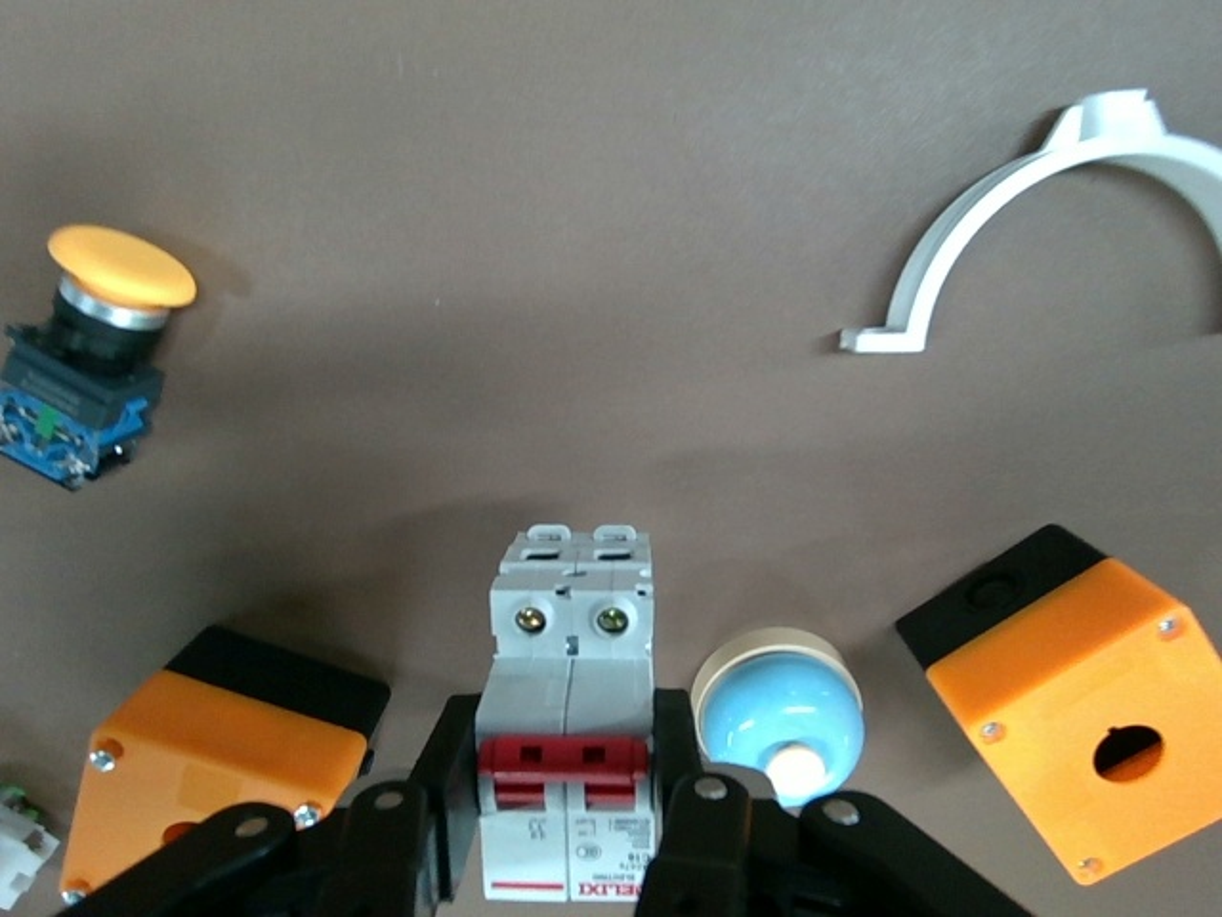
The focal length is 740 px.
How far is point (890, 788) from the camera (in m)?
0.303
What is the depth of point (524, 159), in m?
0.234
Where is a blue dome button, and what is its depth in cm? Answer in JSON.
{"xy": [779, 709], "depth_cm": 25.5}
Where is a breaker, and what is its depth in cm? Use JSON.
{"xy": [566, 652], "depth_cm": 15.8}
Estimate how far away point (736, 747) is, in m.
0.259
